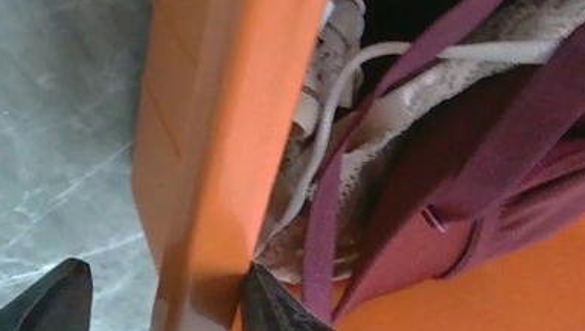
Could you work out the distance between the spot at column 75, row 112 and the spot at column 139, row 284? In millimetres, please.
95mm
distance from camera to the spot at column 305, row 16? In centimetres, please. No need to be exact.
10cm
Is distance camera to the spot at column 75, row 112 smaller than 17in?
yes
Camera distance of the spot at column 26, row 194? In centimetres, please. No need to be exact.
22cm
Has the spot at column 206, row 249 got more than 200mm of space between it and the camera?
no
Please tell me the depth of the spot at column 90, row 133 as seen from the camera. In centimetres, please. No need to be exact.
22cm
